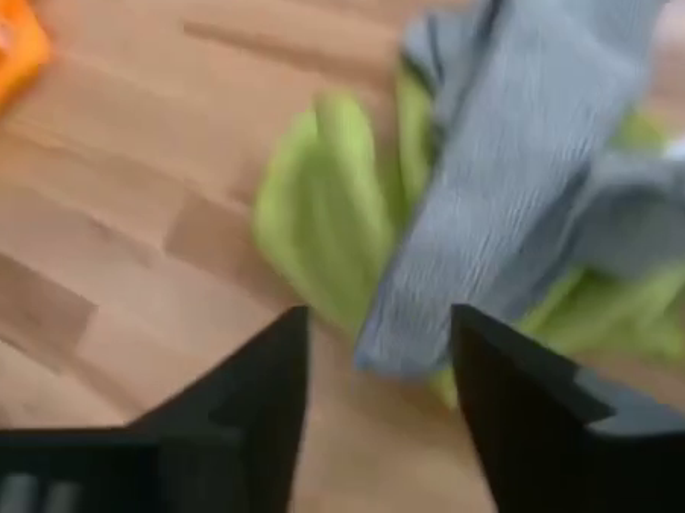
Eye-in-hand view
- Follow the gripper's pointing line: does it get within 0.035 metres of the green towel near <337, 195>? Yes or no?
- Yes.
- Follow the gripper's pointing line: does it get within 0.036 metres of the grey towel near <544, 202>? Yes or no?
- No.
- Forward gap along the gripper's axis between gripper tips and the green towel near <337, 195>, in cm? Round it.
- Close to 15 centimetres.
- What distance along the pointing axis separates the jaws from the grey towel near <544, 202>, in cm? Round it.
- 9 centimetres more.
